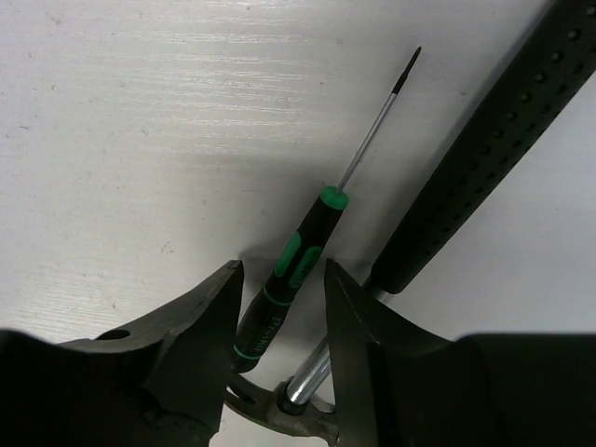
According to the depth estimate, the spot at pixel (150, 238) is 5.9 in from the camera.
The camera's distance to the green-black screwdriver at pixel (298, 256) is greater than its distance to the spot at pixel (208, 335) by 1.7 in.
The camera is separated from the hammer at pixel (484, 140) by 4.0 in.
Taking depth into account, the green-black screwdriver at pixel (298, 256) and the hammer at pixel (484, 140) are 2.8 in apart.
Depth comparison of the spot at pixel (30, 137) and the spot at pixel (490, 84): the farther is the spot at pixel (30, 137).
